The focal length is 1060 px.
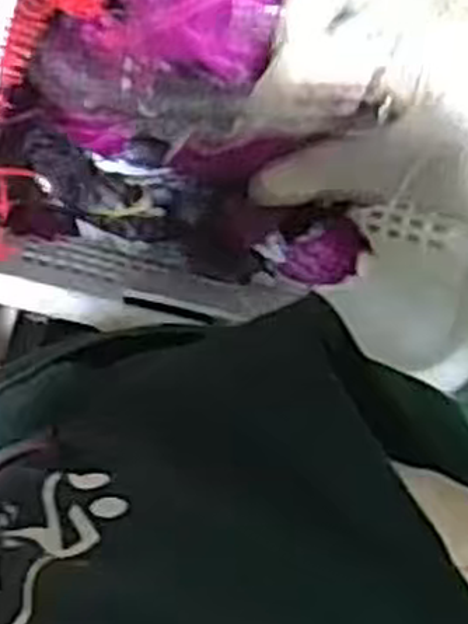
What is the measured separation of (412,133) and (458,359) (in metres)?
0.50

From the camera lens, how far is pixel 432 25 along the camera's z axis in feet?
0.98

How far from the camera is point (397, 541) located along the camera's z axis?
0.28m

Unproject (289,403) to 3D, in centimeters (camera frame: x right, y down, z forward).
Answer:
(1.6, 2.6, 32.3)

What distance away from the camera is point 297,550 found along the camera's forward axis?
0.29 m

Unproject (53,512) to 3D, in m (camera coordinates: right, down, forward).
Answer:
(-0.059, 0.064, 0.351)

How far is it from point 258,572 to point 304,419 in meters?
0.05

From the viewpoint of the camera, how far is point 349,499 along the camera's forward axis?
29.2 centimetres

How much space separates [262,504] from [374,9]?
0.14 meters

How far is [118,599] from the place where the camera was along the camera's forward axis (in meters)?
0.30

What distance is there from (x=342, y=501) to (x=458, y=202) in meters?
0.09

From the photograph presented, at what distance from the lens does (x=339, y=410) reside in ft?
1.02

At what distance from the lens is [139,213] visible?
0.92m

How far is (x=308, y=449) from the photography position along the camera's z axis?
308 millimetres

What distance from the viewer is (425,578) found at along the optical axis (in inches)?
10.55

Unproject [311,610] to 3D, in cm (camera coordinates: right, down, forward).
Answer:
(1.8, 7.2, 27.5)
